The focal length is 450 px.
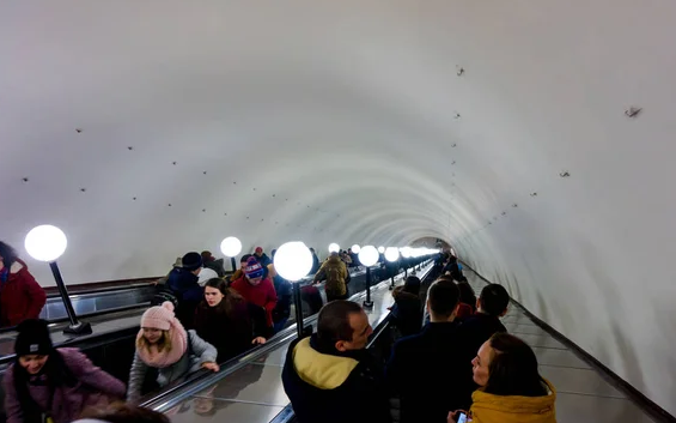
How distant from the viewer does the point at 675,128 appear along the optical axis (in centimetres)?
255

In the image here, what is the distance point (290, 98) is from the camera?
784cm

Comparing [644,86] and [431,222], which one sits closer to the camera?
[644,86]

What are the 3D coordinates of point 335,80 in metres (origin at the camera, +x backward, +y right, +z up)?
(-6.85, -0.04, 1.98)

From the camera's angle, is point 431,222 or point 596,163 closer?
point 596,163

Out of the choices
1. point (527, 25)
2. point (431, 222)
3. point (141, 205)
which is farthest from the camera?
point (431, 222)

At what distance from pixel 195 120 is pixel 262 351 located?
4.58 metres

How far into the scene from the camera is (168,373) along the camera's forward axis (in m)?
3.69

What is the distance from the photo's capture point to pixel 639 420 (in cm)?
403

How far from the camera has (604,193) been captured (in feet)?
12.5

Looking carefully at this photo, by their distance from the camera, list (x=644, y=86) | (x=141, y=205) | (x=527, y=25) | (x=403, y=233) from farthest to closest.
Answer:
1. (x=403, y=233)
2. (x=141, y=205)
3. (x=527, y=25)
4. (x=644, y=86)

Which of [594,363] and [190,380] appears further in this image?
[594,363]

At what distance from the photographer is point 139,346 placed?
354cm

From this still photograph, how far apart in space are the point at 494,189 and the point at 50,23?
267 inches

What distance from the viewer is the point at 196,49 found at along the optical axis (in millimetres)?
5760

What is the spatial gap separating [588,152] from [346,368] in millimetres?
2897

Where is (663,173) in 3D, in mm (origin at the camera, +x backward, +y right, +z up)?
(-2871, 2068, 243)

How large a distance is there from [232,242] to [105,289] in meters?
2.75

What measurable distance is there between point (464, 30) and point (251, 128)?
5.77 m

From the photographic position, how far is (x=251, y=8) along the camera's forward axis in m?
5.00

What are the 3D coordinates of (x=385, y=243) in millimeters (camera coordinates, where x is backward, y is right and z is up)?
(-36697, 3895, -2636)

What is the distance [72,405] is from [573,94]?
418 centimetres

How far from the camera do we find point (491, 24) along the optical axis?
3.59m
